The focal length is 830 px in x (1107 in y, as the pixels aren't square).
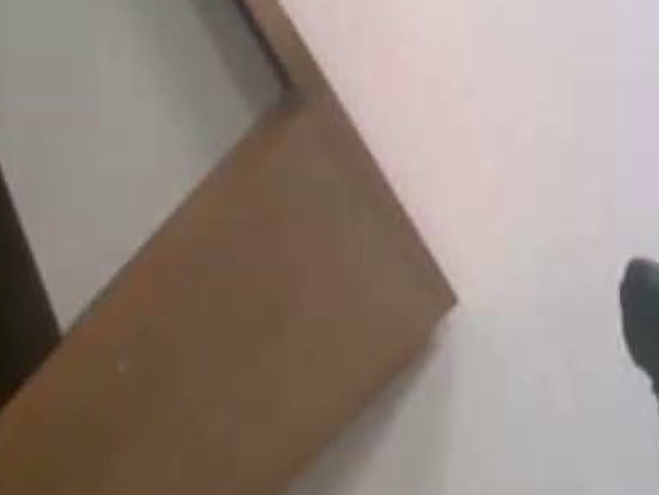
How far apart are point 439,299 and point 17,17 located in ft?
1.119

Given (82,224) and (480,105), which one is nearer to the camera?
(82,224)

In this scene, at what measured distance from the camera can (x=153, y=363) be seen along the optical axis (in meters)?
0.450

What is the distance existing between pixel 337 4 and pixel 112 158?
0.389m

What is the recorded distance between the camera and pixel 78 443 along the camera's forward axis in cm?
45.8

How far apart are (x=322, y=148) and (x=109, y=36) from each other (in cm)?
13.2

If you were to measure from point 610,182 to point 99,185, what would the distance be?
40.0cm

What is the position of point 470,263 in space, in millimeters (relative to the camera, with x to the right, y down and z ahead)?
(109, 10, 676)

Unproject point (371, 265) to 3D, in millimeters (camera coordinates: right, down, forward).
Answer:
(25, 8, 532)

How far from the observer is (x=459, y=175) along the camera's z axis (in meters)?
0.696

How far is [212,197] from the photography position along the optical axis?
39.7 cm

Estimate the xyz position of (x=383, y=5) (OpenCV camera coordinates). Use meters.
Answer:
(0.046, -0.163, 0.754)

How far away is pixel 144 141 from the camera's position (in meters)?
0.423

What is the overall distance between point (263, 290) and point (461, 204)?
0.264m

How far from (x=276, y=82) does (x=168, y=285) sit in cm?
9.4

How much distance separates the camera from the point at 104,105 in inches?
17.21

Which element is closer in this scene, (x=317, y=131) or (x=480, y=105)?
(x=317, y=131)

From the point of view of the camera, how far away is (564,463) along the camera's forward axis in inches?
24.37

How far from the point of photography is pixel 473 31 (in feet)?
2.355

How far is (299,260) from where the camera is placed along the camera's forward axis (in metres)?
0.473
